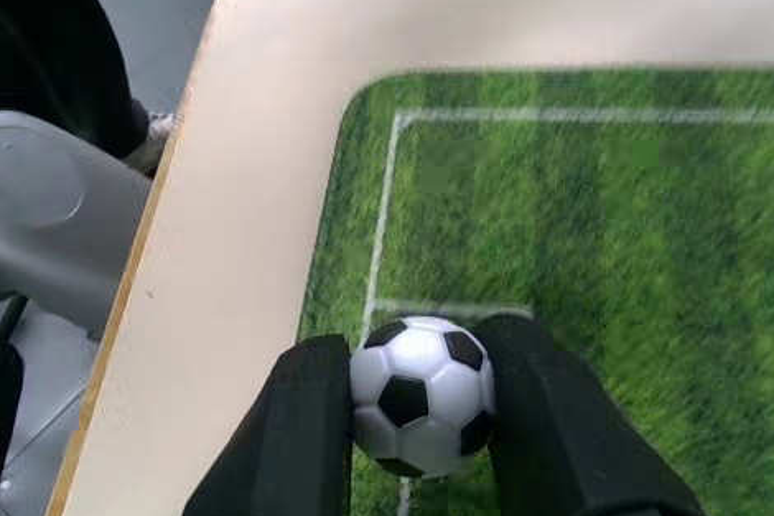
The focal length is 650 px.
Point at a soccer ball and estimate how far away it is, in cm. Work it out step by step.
Position in the image: (422, 373)
Edges: (422, 317), (422, 475)
Span in pixels = 475 − 317 = 158 px
Physical span ≈ 2.1 cm
Depth = focal length × physical span ÷ span in pixels = 650 × 2.1 ÷ 158 = 8.6 cm
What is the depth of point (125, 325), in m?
0.13
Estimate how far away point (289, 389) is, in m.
0.08
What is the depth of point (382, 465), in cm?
8.9
